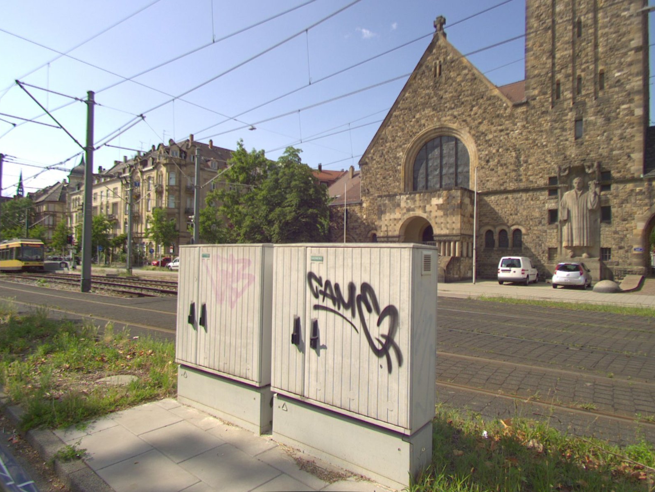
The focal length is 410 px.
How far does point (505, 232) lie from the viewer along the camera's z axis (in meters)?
32.1

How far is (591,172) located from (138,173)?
68.5 metres

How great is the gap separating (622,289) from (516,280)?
556 centimetres

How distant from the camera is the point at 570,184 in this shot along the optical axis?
2917 cm

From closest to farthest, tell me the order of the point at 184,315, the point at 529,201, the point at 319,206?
the point at 184,315 → the point at 529,201 → the point at 319,206

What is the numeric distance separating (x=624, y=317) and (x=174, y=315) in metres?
11.0

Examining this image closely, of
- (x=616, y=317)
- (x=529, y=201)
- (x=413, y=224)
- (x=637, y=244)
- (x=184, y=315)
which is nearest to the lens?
(x=184, y=315)

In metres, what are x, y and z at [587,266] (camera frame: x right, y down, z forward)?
(17.30, 1.33, 27.73)

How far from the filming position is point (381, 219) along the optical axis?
114 feet

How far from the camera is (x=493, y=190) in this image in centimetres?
3244

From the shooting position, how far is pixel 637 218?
26.6 meters

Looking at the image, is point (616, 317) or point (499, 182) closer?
point (616, 317)

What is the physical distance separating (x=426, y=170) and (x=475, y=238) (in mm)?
8092

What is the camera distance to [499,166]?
32.2m

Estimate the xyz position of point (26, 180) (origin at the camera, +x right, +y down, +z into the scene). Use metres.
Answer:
(-19.54, -4.12, 25.94)

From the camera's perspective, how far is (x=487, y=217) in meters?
32.7

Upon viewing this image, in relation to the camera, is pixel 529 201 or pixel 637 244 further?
pixel 529 201

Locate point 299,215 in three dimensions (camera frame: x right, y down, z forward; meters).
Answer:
(-2.65, -2.80, 38.71)

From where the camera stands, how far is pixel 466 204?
3126 centimetres

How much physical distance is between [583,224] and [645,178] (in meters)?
4.27

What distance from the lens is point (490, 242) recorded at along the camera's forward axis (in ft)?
108

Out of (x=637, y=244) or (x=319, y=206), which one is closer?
(x=637, y=244)

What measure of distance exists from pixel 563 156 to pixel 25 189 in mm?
36487
